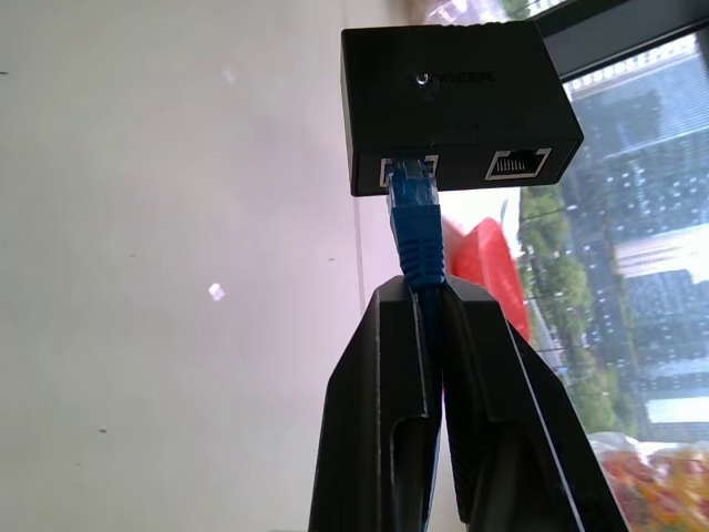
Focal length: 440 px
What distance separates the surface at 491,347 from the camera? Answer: Approximately 6.7 centimeters.
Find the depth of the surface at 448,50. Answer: Approximately 11.2 centimeters.
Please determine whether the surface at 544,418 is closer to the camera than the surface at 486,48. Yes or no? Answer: Yes.
